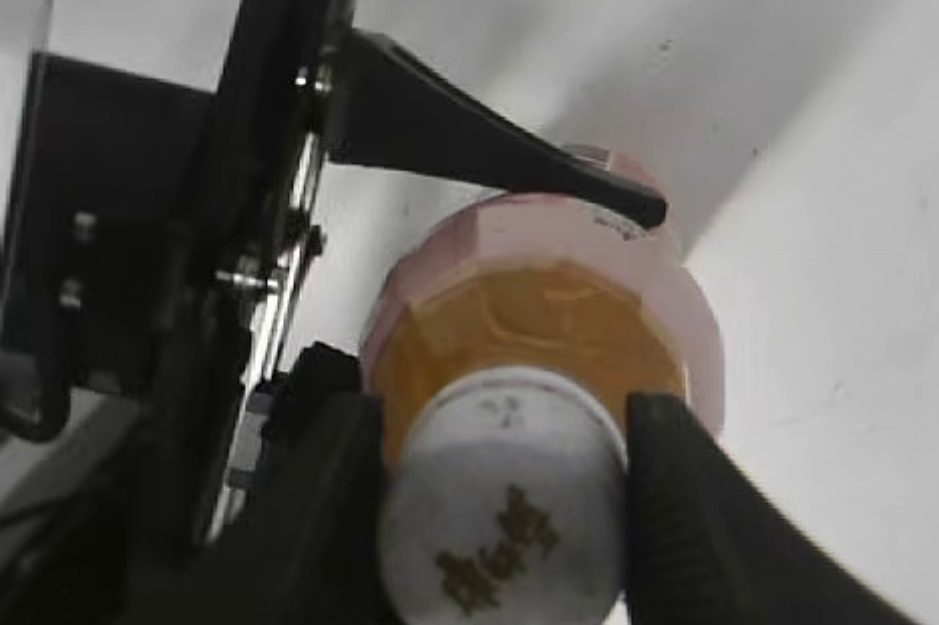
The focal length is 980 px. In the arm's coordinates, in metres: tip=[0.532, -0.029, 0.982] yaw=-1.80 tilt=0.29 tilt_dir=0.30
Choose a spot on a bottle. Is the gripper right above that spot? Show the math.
Bottle: pixel (541, 308)
Where the gripper would land: (508, 469)
Gap right in the image ≈ 0.001 m
Gap up in the image ≈ 0.016 m
Image right, in the arm's axes = (cos(yaw), sin(yaw)) = (cos(-1.80), sin(-1.80)) = (-0.227, -0.974)
Image up, in the arm's axes = (-sin(yaw), cos(yaw)) = (0.974, -0.227)
Move = gap right × image right + gap up × image up = 0.001 × (-0.227, -0.974) + 0.016 × (0.974, -0.227) = (0.015, -0.005) m
New position = tip + move = (0.532, -0.029) + (0.015, -0.005) = (0.547, -0.034) m
Length of the move = √(0.015² + (-0.005)²) = 0.016 m
Lined up (within 0.02 m)? 0.016 < 0.02, so yes
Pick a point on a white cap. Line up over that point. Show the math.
White cap: pixel (501, 529)
Where the gripper would land: (508, 469)
Gap right in the image ≈ 0.001 m
Gap up in the image ≈ 0.000 m
Image right, in the arm's axes = (cos(yaw), sin(yaw)) = (cos(-1.80), sin(-1.80)) = (-0.227, -0.974)
Image up, in the arm's axes = (-sin(yaw), cos(yaw)) = (0.974, -0.227)
Move = gap right × image right + gap up × image up = 0.001 × (-0.227, -0.974) + 0.000 × (0.974, -0.227) = (0.000, -0.001) m
New position = tip + move = (0.532, -0.029) + (0.000, -0.001) = (0.532, -0.030) m
Length of the move = √(0.000² + (-0.001)²) = 0.001 m
Lined up before the move (within 0.02 m)? 0.001 < 0.02, so yes
